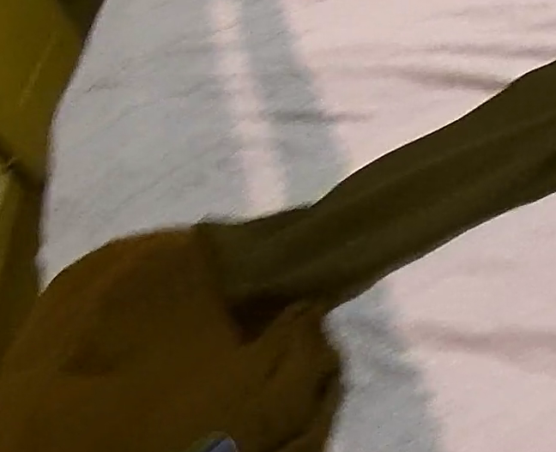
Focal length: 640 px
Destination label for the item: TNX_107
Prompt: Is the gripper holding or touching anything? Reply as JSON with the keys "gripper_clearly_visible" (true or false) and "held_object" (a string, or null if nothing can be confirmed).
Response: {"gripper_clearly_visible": false, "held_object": null}

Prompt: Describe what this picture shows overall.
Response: A dark, brownish-orange shape fills the lower left, and a long olive-brown shape extends from it to the right edge. Behind them is a pale, slightly wrinkled surface with greyish bands and pinkish-white areas. A yellowish-olive area is visible in the upper left corner.

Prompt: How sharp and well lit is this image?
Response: The image is soft and grainy, with the foreground dark and the pale surface behind it brighter.

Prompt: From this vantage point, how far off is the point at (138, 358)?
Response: 18.4 inches

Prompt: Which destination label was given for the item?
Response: TNX_107

